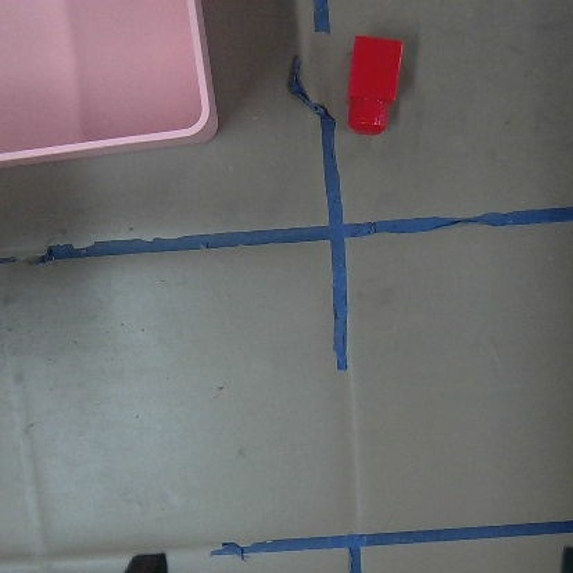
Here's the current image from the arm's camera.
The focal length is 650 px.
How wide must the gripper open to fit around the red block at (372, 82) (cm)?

Just about 3.1 cm.

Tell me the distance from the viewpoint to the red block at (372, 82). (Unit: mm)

It's about 414 mm away.

